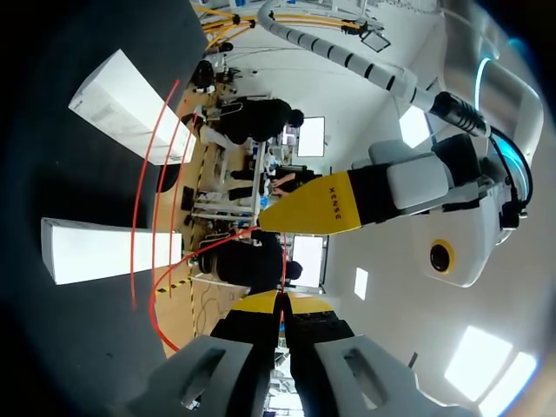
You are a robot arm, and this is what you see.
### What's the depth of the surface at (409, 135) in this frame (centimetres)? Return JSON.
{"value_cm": 187.8}

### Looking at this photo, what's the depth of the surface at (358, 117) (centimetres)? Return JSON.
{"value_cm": 313.5}

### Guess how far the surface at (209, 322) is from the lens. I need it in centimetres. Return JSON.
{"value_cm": 225.4}

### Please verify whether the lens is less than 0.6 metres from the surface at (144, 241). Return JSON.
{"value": true}

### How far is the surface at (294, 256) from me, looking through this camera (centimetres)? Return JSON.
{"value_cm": 217.1}

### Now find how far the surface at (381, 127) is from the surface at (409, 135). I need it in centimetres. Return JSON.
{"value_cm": 108.8}

